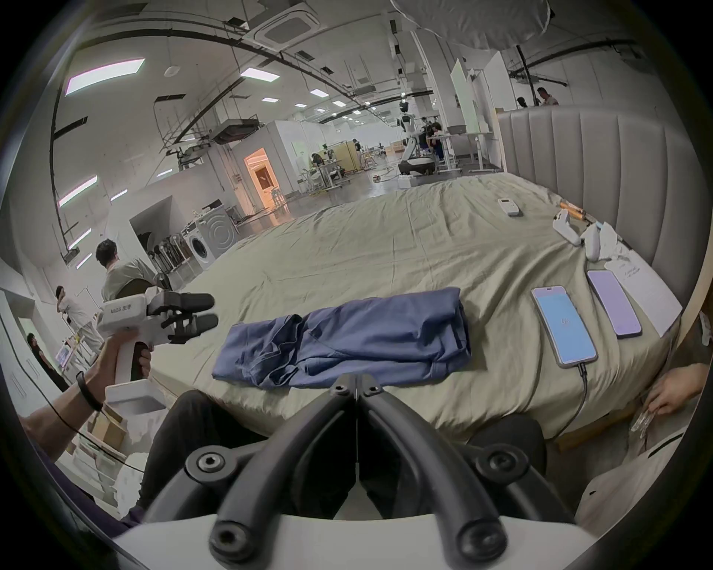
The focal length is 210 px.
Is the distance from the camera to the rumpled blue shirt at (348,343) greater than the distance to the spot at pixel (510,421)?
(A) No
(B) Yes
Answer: (B)
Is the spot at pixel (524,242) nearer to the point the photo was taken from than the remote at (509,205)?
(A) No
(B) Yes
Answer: (B)
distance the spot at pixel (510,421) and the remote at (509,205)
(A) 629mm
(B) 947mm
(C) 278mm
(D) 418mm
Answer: (A)
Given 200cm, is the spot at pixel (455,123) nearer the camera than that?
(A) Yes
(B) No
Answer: (B)
